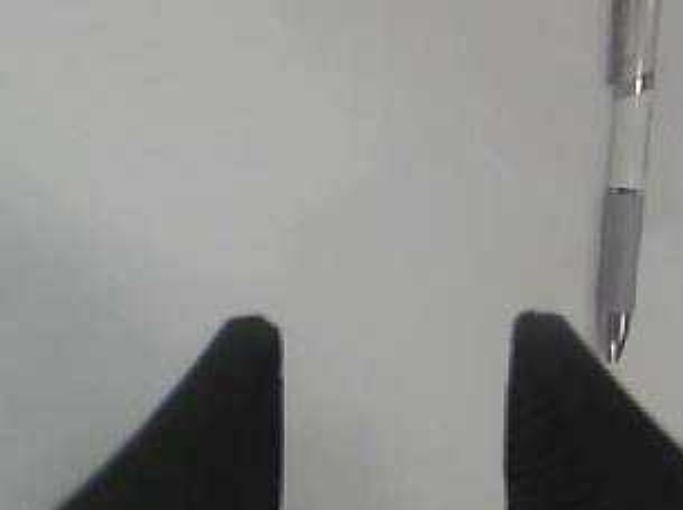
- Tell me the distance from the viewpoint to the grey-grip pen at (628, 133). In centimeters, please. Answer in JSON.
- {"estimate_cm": 36.5}
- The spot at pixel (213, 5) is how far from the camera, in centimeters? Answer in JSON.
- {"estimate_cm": 32.2}
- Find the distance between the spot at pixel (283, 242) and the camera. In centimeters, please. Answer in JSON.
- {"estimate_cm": 33.2}
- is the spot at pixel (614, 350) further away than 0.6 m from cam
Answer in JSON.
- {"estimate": false}
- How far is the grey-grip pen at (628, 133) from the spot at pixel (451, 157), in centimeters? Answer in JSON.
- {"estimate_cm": 6.5}
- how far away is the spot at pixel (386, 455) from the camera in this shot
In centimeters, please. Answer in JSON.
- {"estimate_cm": 34.5}
